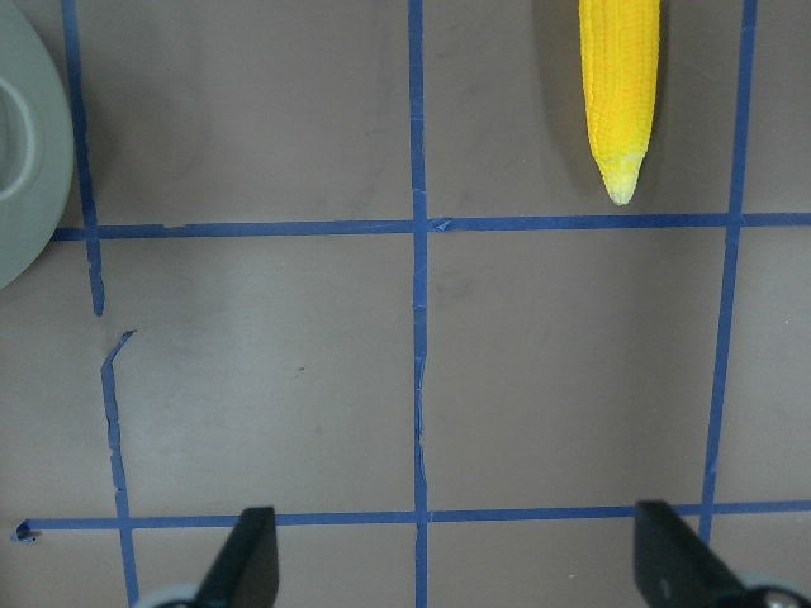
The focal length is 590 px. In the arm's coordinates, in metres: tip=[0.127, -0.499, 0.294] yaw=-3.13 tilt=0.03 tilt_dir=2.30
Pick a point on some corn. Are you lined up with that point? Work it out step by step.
Corn: pixel (617, 28)
Where the gripper would land: (418, 332)
Gap right in the image: about 0.129 m
Gap up in the image: about 0.202 m
Image right, in the arm's axes = (cos(yaw), sin(yaw)) = (cos(-3.13), sin(-3.13)) = (-1.000, -0.012)
Image up, in the arm's axes = (-sin(yaw), cos(yaw)) = (0.012, -1.000)
Move = gap right * image right + gap up * image up = 0.129 * (-1.000, -0.012) + 0.202 * (0.012, -1.000) = (-0.127, -0.204) m
New position = tip + move = (0.127, -0.499) + (-0.127, -0.204) = (0.000, -0.703) m
Length of the move = sqrt((-0.127)^2 + (-0.204)^2) = 0.240 m
Lined up (within 0.02 m)? 0.240 >= 0.02, so no
